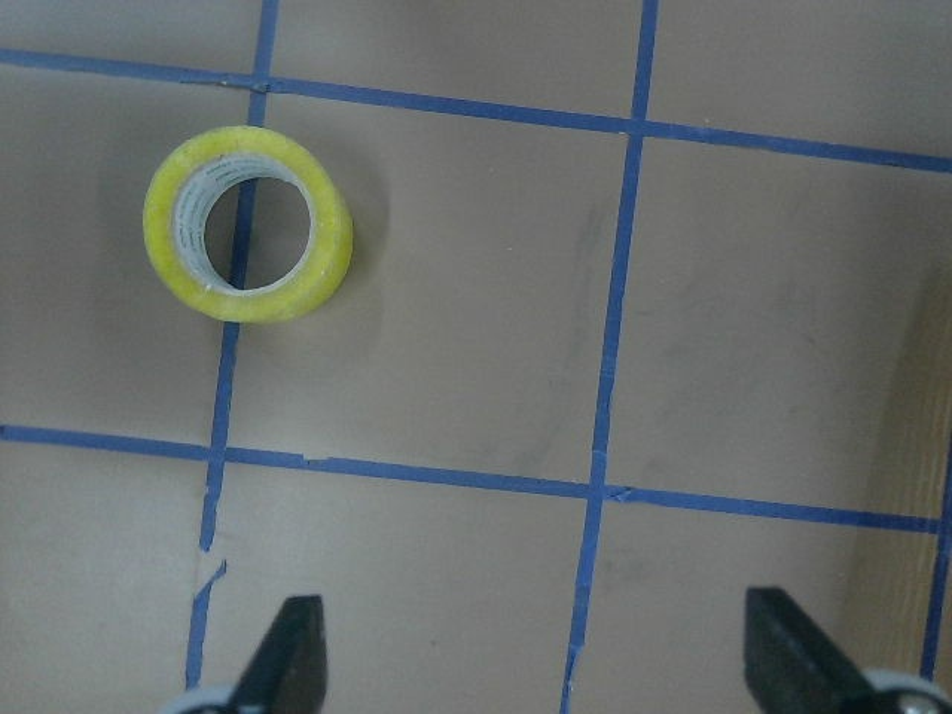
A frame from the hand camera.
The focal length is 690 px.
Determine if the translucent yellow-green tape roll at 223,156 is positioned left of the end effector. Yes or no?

Yes

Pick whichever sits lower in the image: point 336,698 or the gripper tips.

Point 336,698

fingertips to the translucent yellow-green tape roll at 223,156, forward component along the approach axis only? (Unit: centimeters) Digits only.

24.2

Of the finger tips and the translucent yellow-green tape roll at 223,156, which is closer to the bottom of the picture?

The finger tips

